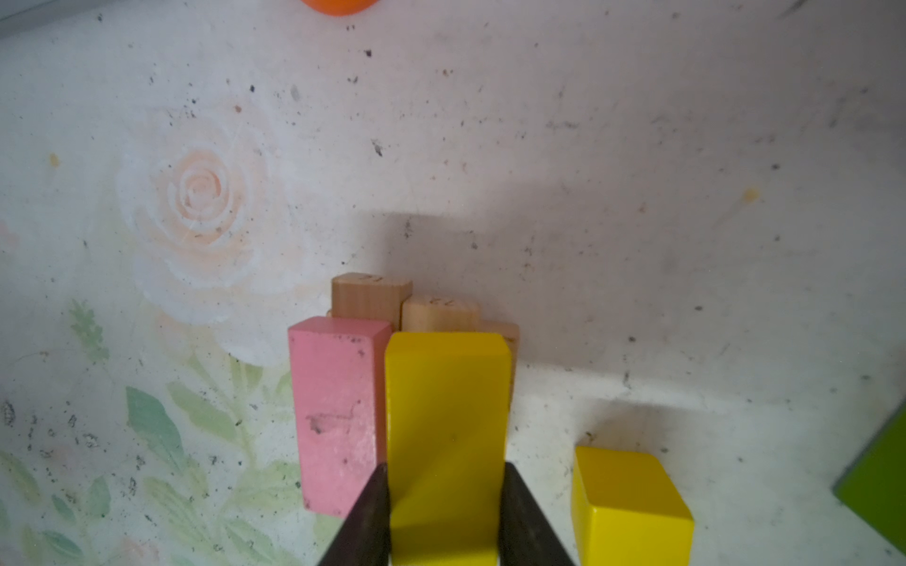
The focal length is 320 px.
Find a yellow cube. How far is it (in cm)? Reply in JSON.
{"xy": [448, 370], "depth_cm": 7.6}
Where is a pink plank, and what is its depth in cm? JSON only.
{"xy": [338, 348], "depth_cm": 9.4}
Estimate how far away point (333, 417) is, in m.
0.099
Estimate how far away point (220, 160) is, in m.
0.138
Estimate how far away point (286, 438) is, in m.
0.160
